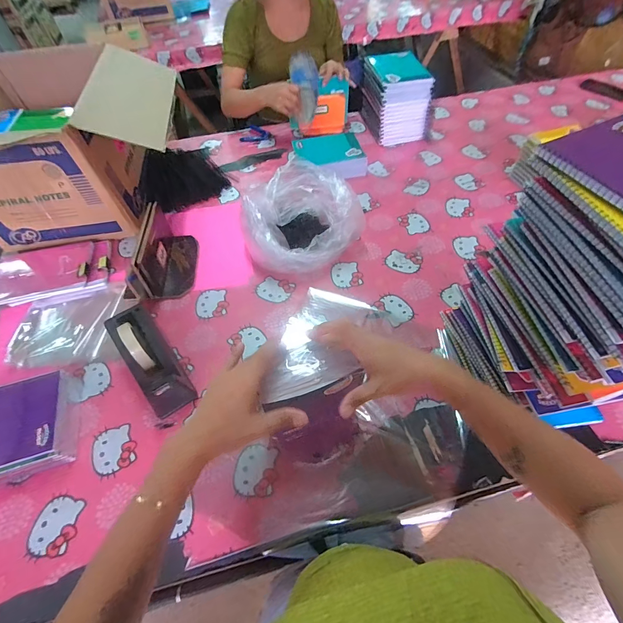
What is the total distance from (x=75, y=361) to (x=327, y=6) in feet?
4.48

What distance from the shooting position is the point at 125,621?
0.991ft

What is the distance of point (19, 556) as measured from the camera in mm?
518

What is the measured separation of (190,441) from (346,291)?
1.661 feet

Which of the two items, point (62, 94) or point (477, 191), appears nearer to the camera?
point (477, 191)

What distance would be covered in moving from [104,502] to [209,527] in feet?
0.60

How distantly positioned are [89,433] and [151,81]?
2.850 feet

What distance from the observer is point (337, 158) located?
1009 millimetres

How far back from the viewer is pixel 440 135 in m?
1.14

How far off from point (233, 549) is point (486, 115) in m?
1.52

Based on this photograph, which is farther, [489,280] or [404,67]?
[404,67]

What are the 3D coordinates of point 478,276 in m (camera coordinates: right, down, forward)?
(0.266, -0.055, 0.530)

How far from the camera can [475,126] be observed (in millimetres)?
1178

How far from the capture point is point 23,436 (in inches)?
25.06

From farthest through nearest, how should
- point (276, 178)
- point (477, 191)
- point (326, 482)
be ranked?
point (477, 191)
point (276, 178)
point (326, 482)

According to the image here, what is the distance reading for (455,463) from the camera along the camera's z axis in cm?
56.6

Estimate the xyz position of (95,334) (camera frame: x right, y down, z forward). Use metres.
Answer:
(-0.471, 0.049, 0.725)

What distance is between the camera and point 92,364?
691 millimetres

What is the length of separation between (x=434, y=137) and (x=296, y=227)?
647mm

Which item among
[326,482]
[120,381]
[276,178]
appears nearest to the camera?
[326,482]

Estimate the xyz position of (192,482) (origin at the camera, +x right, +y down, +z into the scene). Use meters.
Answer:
(-0.129, 0.186, 0.362)

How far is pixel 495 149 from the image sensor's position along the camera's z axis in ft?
3.61

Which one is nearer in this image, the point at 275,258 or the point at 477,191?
the point at 275,258
